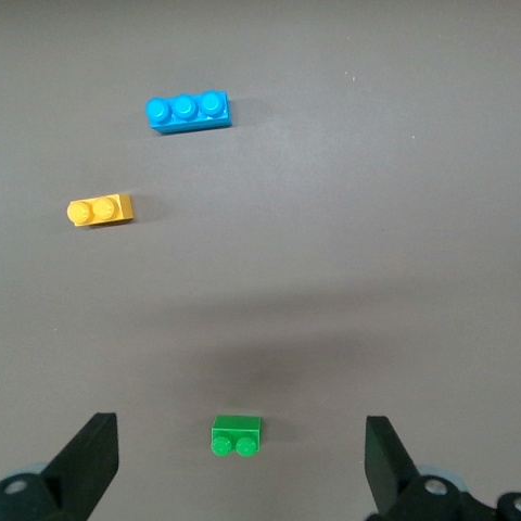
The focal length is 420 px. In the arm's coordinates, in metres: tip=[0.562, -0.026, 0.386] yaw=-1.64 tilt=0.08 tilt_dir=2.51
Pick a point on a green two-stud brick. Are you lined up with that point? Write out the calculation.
Green two-stud brick: pixel (234, 433)
Spot straight below the gripper: (275, 266)
Gap right in the picture ≈ -0.055 m
Gap up in the picture ≈ -0.210 m
Picture right, in the arm's axes = (cos(yaw), sin(yaw)) = (cos(-1.64), sin(-1.64)) = (-0.069, -0.998)
Picture up, in the arm's axes = (-sin(yaw), cos(yaw)) = (0.998, -0.069)
Move = gap right · picture right + gap up · picture up = -0.055 · (-0.069, -0.998) + (-0.210) · (0.998, -0.069) = (-0.206, 0.069) m
Goal = tip + move = (0.562, -0.026) + (-0.206, 0.069) = (0.356, 0.043) m
Length of the move = √((-0.206)² + 0.069²) = 0.217 m
Lined up (within 0.02 m)? 0.217 ≥ 0.02, so no
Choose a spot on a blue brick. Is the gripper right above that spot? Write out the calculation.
Blue brick: pixel (183, 113)
Spot straight below the gripper: (275, 266)
Gap right in the picture ≈ -0.099 m
Gap up in the picture ≈ 0.187 m
Picture right, in the arm's axes = (cos(yaw), sin(yaw)) = (cos(-1.64), sin(-1.64)) = (-0.069, -0.998)
Picture up, in the arm's axes = (-sin(yaw), cos(yaw)) = (0.998, -0.069)
Move = gap right · picture right + gap up · picture up = -0.099 · (-0.069, -0.998) + 0.187 · (0.998, -0.069) = (0.193, 0.086) m
Goal = tip + move = (0.562, -0.026) + (0.193, 0.086) = (0.755, 0.060) m
Length of the move = √(0.193² + 0.086²) = 0.211 m
Lined up (within 0.02 m)? 0.211 ≥ 0.02, so no
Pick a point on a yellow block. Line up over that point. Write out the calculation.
Yellow block: pixel (109, 208)
Spot straight below the gripper: (275, 266)
Gap right in the picture ≈ -0.195 m
Gap up in the picture ≈ 0.080 m
Picture right, in the arm's axes = (cos(yaw), sin(yaw)) = (cos(-1.64), sin(-1.64)) = (-0.069, -0.998)
Picture up, in the arm's axes = (-sin(yaw), cos(yaw)) = (0.998, -0.069)
Move = gap right · picture right + gap up · picture up = -0.195 · (-0.069, -0.998) + 0.080 · (0.998, -0.069) = (0.093, 0.189) m
Goal = tip + move = (0.562, -0.026) + (0.093, 0.189) = (0.655, 0.163) m
Length of the move = √(0.093² + 0.189²) = 0.211 m
Lined up before the move (within 0.02 m)? 0.211 ≥ 0.02, so no
